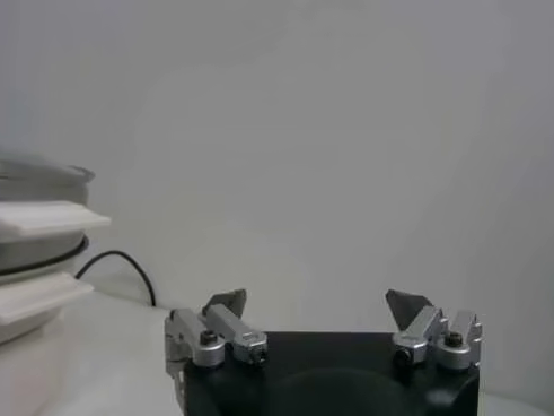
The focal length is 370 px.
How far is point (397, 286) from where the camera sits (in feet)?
1.652

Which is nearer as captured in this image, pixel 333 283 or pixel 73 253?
pixel 73 253

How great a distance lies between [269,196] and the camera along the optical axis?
1.852 ft

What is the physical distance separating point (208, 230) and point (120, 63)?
1.035ft

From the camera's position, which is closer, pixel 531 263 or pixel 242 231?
pixel 531 263

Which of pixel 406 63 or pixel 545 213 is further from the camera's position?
pixel 406 63

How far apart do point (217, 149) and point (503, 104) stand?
40.9 centimetres

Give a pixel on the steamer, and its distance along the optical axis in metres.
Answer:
[2,266], 0.268 metres

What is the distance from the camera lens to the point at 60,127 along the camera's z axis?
2.209ft

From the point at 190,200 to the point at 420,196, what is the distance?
0.353 m

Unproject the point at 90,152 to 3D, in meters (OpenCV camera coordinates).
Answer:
(-0.321, -0.096, 0.658)

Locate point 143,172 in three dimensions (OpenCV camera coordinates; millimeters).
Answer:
(-221, -59, 630)

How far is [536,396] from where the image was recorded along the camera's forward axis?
455 millimetres

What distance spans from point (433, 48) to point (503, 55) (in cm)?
8.6

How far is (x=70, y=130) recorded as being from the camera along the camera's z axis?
0.668 m

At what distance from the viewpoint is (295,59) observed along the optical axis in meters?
0.545

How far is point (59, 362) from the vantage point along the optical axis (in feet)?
1.164

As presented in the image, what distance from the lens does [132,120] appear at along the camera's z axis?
63.1 cm
